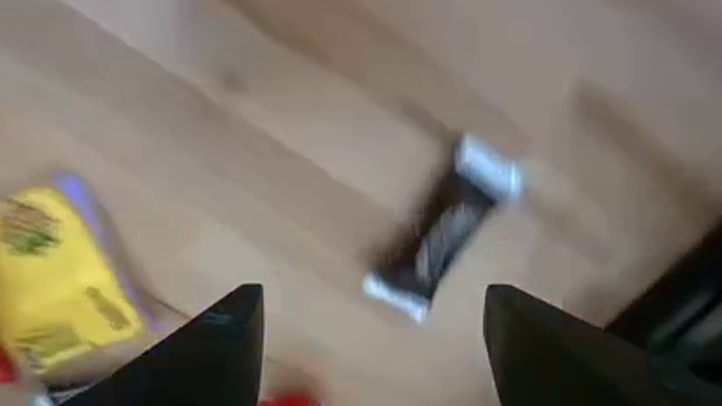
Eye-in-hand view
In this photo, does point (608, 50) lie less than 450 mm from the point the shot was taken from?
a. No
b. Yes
b. Yes
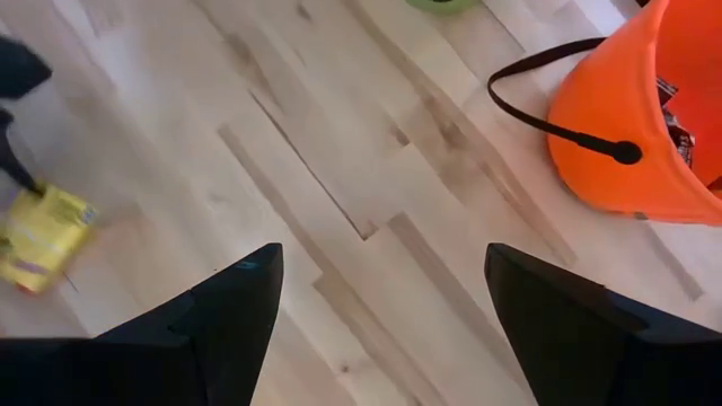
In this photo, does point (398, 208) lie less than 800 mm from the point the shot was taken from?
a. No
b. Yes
b. Yes
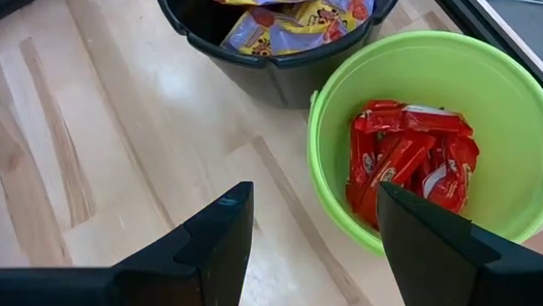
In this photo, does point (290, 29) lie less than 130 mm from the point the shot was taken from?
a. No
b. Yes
a. No
